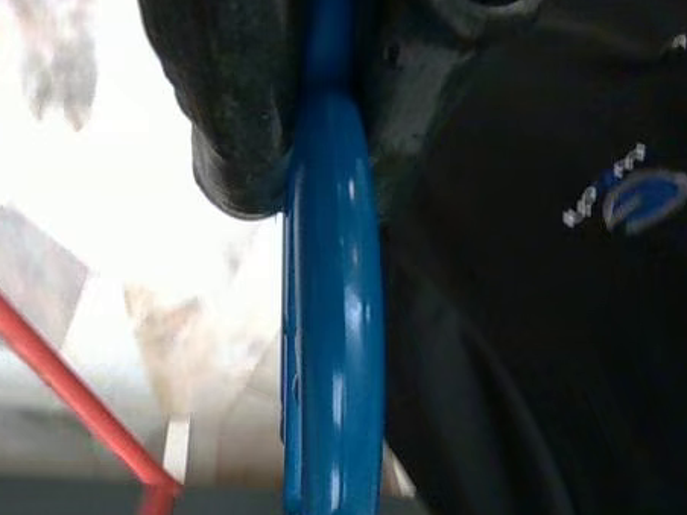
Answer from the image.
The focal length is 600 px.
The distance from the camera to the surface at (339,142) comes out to 6 cm.
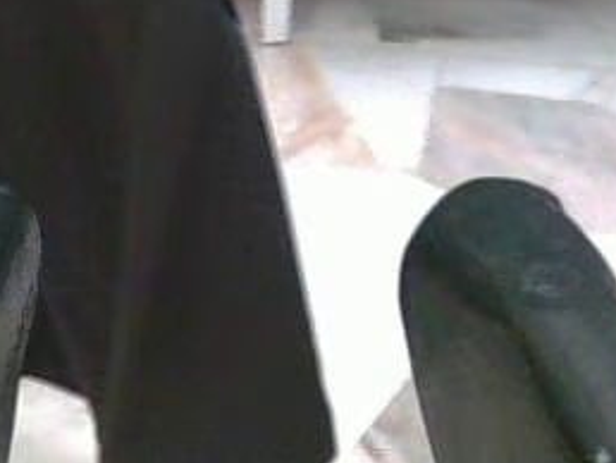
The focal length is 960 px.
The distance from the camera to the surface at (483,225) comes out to 10 cm.
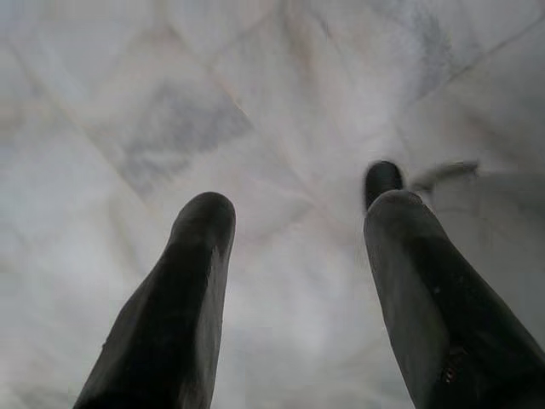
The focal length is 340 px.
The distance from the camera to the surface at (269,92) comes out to 57 cm.
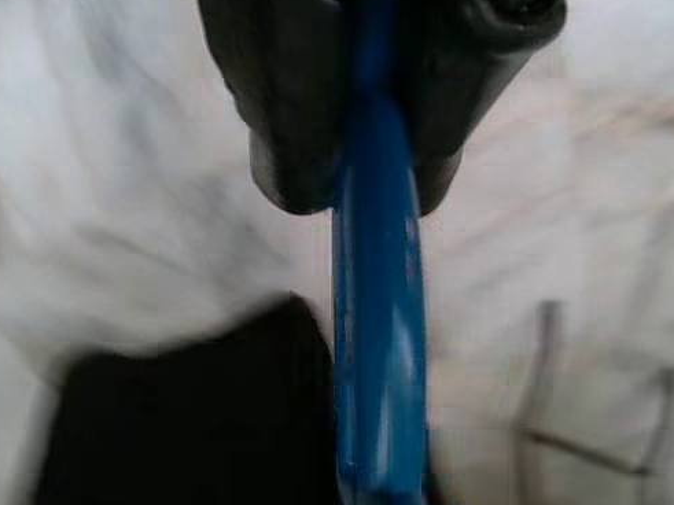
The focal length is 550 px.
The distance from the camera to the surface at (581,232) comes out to 93 cm.
